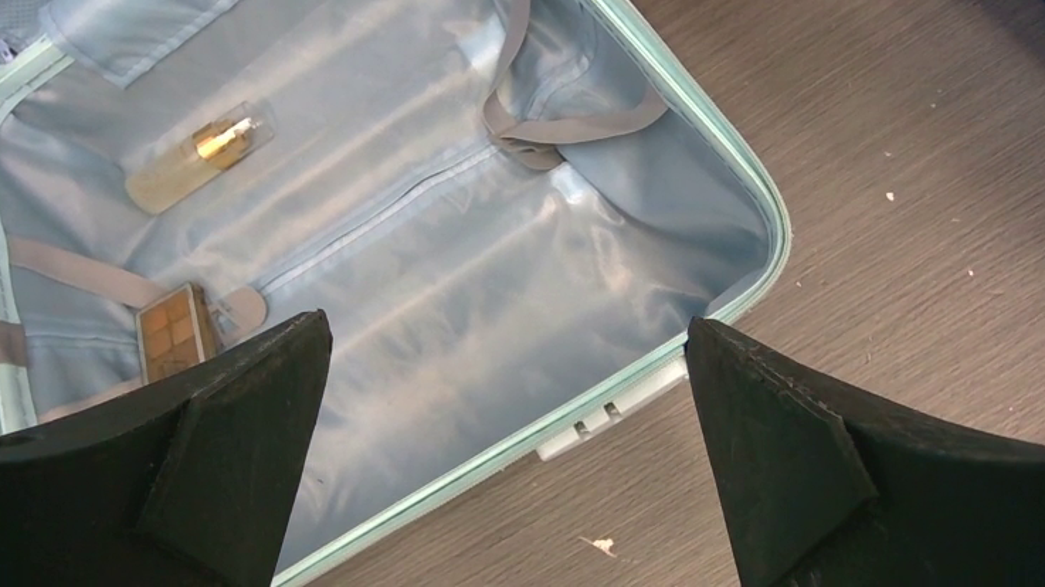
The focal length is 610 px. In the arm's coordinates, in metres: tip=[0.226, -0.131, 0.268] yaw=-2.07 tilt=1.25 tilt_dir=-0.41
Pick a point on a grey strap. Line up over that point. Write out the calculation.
Grey strap: pixel (532, 136)
Going straight down, the gripper lands at: (582, 395)
Offset right in the picture ~ -0.037 m
Offset up in the picture ~ 0.183 m
Picture right, in the arm's axes = (cos(yaw), sin(yaw)) = (cos(-2.07), sin(-2.07)) = (-0.479, -0.878)
Picture up, in the arm's axes = (-sin(yaw), cos(yaw)) = (0.878, -0.479)
Move = offset right * picture right + offset up * picture up = -0.037 * (-0.479, -0.878) + 0.183 * (0.878, -0.479) = (0.178, -0.055) m
New position = tip + move = (0.226, -0.131) + (0.178, -0.055) = (0.404, -0.186) m
Distance to move = sqrt(0.178**2 + (-0.055)**2) = 0.186 m
Lined up to begin with (within 0.02 m)? 0.186 >= 0.02, so no
